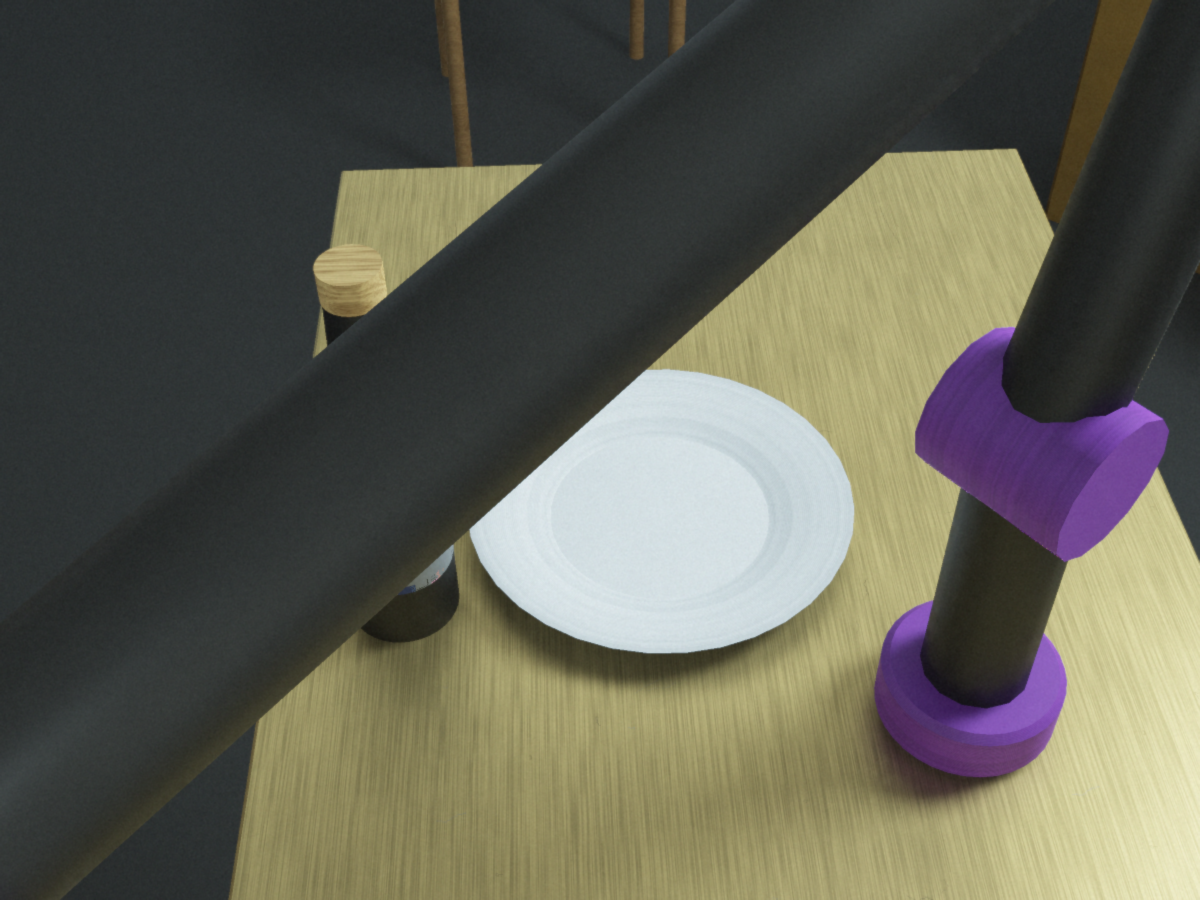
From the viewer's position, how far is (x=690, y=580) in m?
0.789

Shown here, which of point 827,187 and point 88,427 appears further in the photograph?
point 88,427

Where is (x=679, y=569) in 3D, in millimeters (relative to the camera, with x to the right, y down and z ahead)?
(44, 67, 794)

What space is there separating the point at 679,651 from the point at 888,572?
13.8 centimetres

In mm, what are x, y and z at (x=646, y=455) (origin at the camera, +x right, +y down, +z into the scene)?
(28, 3, 858)

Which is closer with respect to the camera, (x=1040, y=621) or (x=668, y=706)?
(x=1040, y=621)

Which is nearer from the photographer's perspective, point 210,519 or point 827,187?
point 210,519

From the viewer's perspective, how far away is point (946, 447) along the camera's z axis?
59.4 cm

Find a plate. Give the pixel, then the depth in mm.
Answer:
(674, 519), 821 mm

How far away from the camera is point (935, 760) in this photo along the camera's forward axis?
27.49 inches

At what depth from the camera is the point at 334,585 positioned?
303 mm

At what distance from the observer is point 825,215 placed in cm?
103.6

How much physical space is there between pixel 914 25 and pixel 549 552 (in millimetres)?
502

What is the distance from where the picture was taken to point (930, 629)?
68.9cm

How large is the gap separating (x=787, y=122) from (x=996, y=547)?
335 millimetres

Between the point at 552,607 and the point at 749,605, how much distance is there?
0.347 feet

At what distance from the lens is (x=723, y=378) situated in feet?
2.907

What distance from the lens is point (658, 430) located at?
0.871 meters
